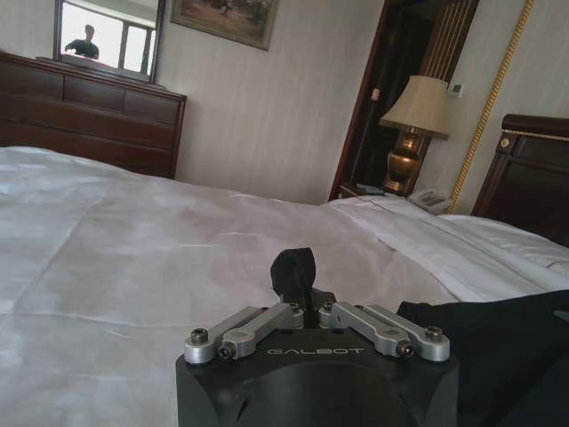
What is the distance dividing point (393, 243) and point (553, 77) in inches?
52.76

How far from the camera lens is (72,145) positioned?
2.355 metres

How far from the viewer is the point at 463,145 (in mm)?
2111

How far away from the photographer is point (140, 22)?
2617 millimetres

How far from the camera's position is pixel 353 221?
1.315m

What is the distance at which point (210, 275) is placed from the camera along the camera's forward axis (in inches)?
24.75

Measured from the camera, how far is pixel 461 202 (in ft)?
6.806

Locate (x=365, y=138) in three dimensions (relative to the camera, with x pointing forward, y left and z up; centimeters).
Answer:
(335.6, -76.1, 76.9)

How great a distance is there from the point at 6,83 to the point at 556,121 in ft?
9.906

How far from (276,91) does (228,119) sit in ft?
1.644

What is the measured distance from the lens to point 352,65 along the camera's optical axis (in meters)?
3.256

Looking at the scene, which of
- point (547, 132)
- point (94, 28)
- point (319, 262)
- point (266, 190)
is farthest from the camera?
point (266, 190)

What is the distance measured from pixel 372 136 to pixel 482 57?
1.356 m

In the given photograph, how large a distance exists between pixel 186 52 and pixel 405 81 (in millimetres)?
1920

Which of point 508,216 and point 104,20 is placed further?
point 104,20

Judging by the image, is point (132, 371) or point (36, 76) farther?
point (36, 76)

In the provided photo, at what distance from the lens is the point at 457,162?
84.17 inches

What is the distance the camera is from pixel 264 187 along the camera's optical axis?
3.401 meters

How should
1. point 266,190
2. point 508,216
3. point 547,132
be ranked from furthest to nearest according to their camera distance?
1. point 266,190
2. point 508,216
3. point 547,132

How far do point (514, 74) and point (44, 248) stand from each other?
87.35 inches

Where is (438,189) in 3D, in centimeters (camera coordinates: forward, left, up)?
(224.0, -97.6, 18.4)

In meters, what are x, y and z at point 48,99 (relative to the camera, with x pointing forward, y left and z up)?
(2.227, 1.526, 0.766)

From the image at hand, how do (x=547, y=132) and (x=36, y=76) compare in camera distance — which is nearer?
(x=547, y=132)
